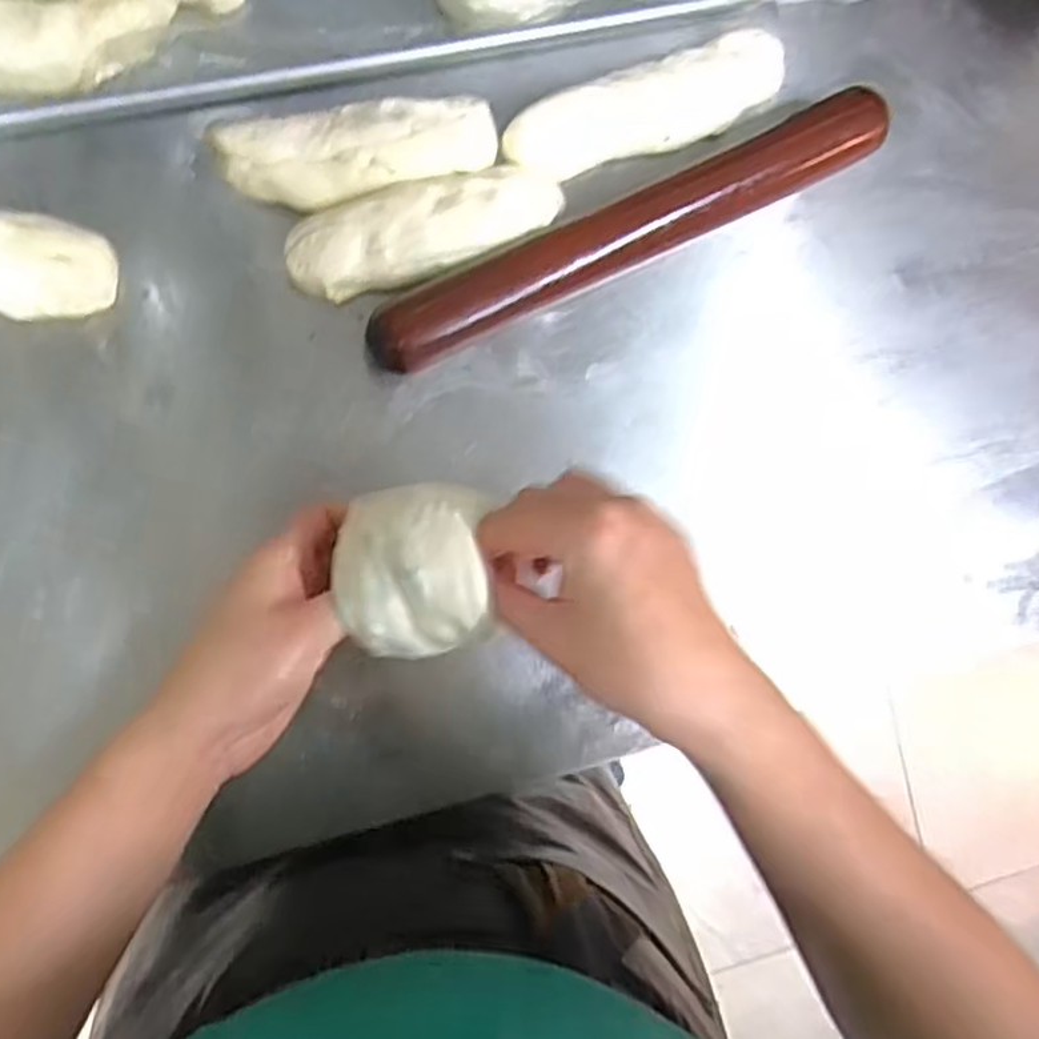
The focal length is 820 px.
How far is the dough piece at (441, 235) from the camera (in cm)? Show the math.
Edges: (289, 278), (555, 181)
Real span ≈ 15.7 cm
Span in pixels = √((555 − 289)² + (278 − 181)²) = 283 px
Distance from the camera = focal length × real span ÷ span in pixels = 820 × 15.7 ÷ 283 = 45.5 cm
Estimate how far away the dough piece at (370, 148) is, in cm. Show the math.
Edges: (220, 172), (497, 130)
Real span ≈ 15.4 cm
Span in pixels = √((497 − 220)² + (172 − 130)²) = 280 px
Distance from the camera = focal length × real span ÷ span in pixels = 820 × 15.4 ÷ 280 = 45.1 cm
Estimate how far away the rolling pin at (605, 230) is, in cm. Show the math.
Edges: (368, 352), (888, 109)
Real span ≈ 33.1 cm
Span in pixels = √((888 − 368)² + (352 − 109)²) = 574 px
Distance from the camera = focal length × real span ÷ span in pixels = 820 × 33.1 ÷ 574 = 47.3 cm
